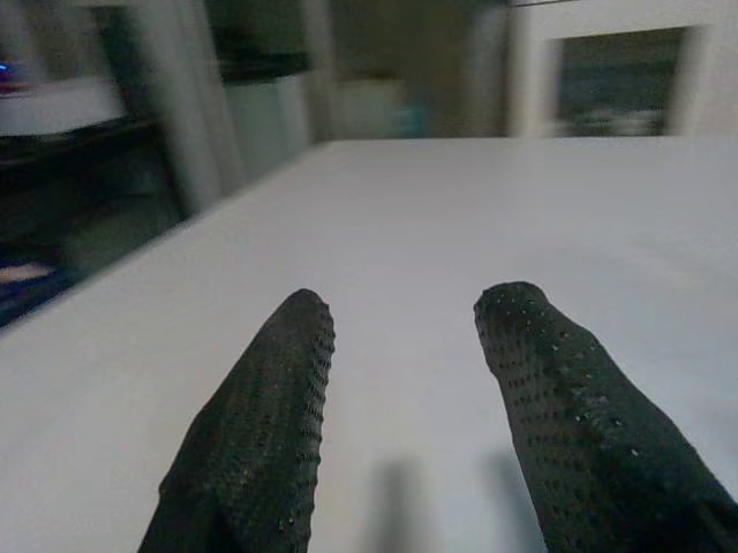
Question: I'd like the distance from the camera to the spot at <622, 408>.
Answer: around 6.1 cm

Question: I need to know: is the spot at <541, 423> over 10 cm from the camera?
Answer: no

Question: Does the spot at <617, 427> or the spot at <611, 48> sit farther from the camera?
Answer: the spot at <611, 48>

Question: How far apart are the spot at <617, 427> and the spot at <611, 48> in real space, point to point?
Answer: around 99.3 cm

